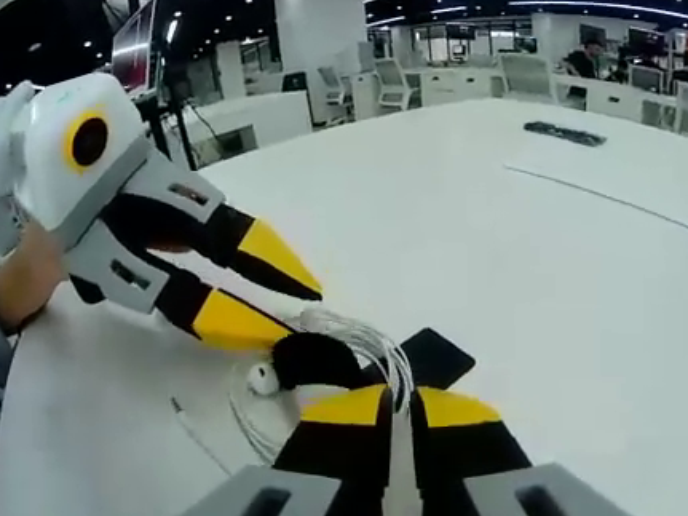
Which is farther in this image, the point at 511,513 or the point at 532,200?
the point at 532,200

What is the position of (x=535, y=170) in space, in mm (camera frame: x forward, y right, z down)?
(412, 269, -126)

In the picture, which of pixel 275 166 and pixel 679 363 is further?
pixel 275 166

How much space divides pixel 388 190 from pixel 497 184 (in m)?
0.140

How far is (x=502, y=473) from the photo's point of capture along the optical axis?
5.8 centimetres

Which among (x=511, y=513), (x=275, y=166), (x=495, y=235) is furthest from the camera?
(x=275, y=166)

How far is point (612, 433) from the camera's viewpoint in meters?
0.117

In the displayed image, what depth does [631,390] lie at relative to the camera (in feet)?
0.434

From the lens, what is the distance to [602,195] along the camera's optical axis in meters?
0.324

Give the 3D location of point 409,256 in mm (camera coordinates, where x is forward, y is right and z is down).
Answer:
(285, 56, -1)

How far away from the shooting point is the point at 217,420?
0.179 metres

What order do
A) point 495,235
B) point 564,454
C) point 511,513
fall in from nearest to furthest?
point 511,513, point 564,454, point 495,235

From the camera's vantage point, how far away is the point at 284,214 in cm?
40.5

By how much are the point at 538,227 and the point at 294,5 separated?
5.588m

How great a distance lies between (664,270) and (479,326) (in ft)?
0.653

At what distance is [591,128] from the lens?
59.5 centimetres

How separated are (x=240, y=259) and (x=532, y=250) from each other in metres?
0.234

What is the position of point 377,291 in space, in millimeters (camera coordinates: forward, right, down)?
(252, 25, 25)

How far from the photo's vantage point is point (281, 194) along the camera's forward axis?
0.467 meters

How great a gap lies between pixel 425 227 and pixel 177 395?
0.262 metres

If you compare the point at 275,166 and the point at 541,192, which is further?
the point at 275,166

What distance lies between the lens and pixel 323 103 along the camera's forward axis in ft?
15.590

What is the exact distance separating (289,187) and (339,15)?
524.7 centimetres
